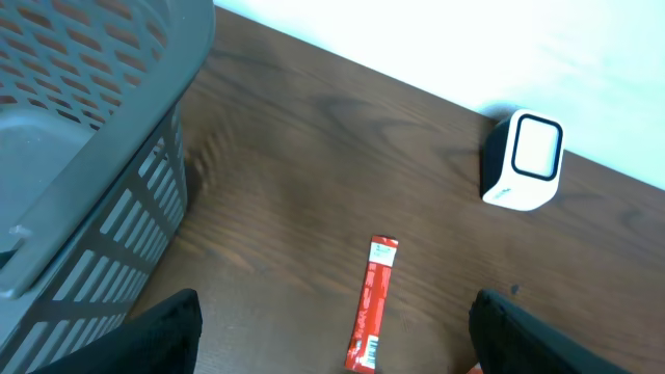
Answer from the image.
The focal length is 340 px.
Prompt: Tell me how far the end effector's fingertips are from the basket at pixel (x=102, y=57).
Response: 264 mm.

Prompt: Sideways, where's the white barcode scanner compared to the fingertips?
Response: Right: 253 mm.

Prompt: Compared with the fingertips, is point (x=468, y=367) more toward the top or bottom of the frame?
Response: Bottom.

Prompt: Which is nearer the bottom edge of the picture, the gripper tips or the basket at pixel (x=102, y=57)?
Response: The gripper tips.

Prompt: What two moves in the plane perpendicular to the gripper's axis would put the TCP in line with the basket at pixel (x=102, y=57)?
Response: Left: 173 mm and up: 50 mm.

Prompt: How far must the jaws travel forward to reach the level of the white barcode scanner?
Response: 359 mm.

